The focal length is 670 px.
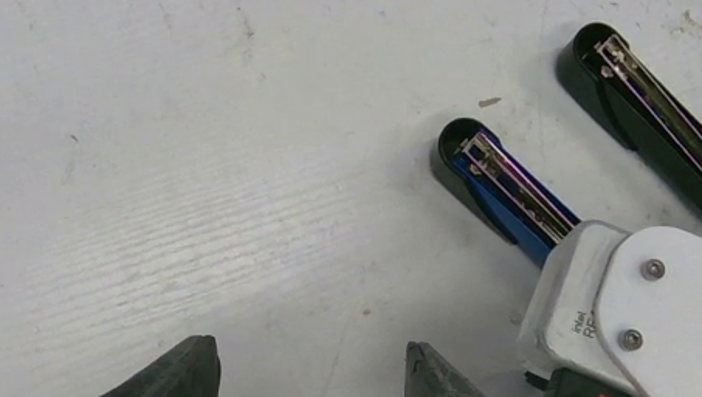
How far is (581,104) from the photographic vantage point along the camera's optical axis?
35.7cm

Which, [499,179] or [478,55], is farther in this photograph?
[478,55]

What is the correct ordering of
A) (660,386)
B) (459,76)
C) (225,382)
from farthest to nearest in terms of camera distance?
(459,76), (225,382), (660,386)

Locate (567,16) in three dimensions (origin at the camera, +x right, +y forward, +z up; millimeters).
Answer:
(113, 367, 94)

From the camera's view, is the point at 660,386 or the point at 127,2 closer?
the point at 660,386

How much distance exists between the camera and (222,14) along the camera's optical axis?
0.332m

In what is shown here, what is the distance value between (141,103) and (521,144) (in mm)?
189

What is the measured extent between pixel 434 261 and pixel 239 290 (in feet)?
0.318

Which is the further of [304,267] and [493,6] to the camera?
[493,6]

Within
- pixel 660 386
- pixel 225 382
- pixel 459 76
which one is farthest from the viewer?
pixel 459 76

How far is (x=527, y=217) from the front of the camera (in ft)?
1.050

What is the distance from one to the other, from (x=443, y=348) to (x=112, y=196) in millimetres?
174

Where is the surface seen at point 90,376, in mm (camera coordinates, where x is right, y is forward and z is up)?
(-119, 295, -81)

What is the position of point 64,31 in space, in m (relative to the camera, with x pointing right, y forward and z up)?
(-0.133, 0.316, 0.076)

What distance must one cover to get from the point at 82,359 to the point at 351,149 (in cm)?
16.0

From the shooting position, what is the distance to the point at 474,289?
1.099 feet

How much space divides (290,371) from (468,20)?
0.198m

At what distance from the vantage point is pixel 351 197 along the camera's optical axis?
1.083 feet

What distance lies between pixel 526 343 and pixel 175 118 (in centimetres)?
20.6

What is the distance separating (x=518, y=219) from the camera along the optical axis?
1.056 ft

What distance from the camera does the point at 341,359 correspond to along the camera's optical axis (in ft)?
1.041

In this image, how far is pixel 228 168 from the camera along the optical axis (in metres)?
0.321

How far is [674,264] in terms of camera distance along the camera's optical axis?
171 mm
